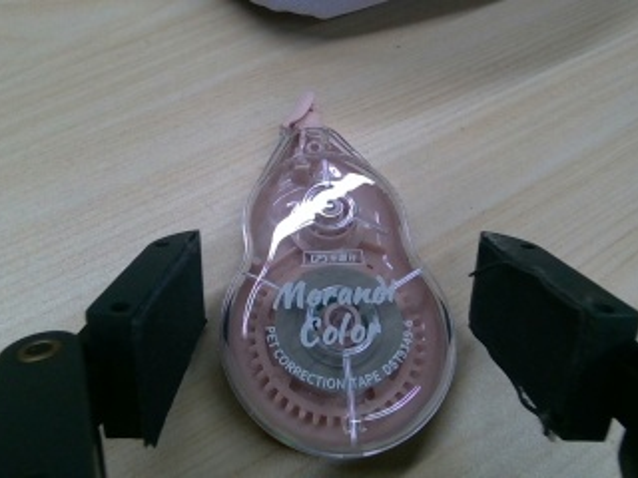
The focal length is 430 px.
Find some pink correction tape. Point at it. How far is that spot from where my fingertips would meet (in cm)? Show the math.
Where the fingertips would meet: at (340, 267), depth ≈ 11.4 cm
Pink correction tape: at (339, 347), depth ≈ 8.6 cm
Forward = object depth − fingertip depth = 8.6 − 11.4 = -2.8 cm
Right of the fingertips ≈ -0.2 cm
Down from the fingertips ≈ 1.4 cm
Straight-line distance = √(forward² + right² + down²) = √((-2.8)² + (-0.2)² + 1.4²) = 3.1 cm
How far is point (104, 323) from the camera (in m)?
0.062
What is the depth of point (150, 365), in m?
0.066
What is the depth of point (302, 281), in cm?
9.9
